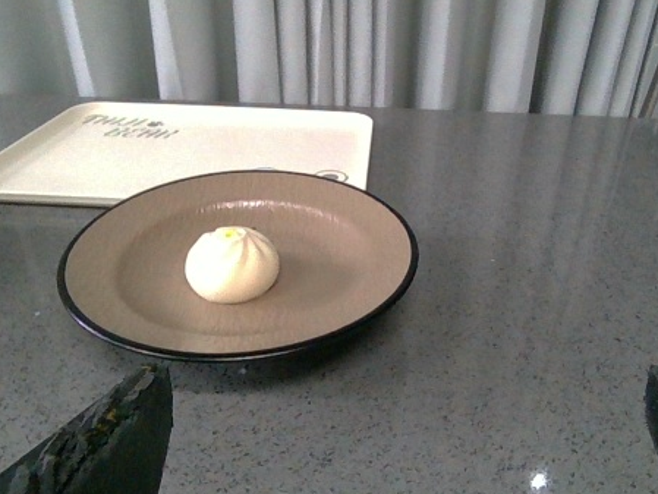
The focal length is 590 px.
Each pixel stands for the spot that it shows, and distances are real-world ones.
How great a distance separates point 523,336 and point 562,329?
0.028 meters

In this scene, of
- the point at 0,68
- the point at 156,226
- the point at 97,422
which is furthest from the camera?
the point at 0,68

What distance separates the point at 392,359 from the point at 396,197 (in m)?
0.228

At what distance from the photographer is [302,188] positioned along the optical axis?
449 mm

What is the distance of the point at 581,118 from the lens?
29.62 inches

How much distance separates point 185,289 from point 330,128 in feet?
1.232

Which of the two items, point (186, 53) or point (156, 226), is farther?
point (186, 53)

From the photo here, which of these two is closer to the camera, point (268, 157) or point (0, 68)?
point (268, 157)

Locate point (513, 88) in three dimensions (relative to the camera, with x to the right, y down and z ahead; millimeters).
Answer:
(244, -209, 762)

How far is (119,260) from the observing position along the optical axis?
0.377 meters

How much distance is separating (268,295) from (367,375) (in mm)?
79

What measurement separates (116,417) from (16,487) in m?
0.016

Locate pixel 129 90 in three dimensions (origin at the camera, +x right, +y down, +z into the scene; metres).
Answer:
(-0.280, -0.221, 0.831)

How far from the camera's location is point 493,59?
764 mm

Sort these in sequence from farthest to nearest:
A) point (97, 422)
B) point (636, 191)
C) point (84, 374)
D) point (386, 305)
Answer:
point (636, 191)
point (84, 374)
point (386, 305)
point (97, 422)

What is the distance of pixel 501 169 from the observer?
0.607 meters

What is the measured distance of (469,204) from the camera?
53.2 centimetres

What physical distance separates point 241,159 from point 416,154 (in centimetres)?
19.0

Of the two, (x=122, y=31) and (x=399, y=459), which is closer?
(x=399, y=459)

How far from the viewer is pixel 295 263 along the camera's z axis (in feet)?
1.303

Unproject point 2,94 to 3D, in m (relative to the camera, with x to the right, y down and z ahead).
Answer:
(-0.453, -0.212, 0.822)

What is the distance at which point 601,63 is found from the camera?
2.409 feet

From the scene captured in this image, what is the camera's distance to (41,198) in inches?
20.55
